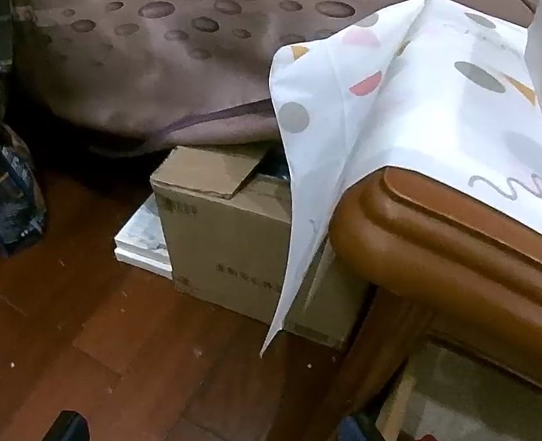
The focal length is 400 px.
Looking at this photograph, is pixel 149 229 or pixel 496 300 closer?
pixel 496 300

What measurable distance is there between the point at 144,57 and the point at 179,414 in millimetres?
537

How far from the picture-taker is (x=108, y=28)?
529mm

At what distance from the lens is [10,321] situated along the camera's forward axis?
604 millimetres

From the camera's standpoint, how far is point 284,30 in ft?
1.547

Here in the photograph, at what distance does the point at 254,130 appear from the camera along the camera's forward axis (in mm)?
549

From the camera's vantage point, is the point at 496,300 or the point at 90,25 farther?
the point at 90,25

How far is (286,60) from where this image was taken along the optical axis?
40.9 centimetres

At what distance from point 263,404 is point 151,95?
1.651ft

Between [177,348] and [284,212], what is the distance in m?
0.286

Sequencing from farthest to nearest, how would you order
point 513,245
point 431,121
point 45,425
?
point 45,425 → point 431,121 → point 513,245

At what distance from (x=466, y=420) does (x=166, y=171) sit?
0.449 metres

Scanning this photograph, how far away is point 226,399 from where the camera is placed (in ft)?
1.756

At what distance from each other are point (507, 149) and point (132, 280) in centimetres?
65.4

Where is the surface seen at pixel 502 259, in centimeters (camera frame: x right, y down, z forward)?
(7.1, 0.8, 10.8)

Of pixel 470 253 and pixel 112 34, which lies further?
pixel 112 34

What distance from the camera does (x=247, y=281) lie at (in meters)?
0.570

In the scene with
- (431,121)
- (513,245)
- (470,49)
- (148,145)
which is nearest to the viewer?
(513,245)

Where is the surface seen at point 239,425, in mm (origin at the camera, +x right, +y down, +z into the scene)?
(-40, 284, 510)

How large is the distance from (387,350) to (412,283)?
0.098 meters

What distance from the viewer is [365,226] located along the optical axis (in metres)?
0.124

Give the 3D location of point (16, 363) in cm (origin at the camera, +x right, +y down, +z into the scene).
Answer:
(-42.8, 22.4, 54.6)

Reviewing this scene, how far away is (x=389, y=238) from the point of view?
12.0 cm
